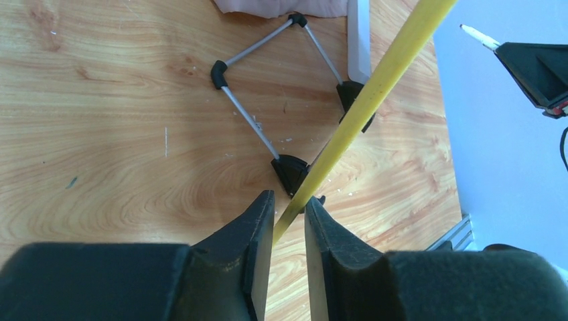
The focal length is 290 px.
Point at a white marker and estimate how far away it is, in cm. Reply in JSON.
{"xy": [487, 41], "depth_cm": 32.3}
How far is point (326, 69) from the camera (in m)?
0.38
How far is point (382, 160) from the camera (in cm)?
45.5
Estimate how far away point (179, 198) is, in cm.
21.8
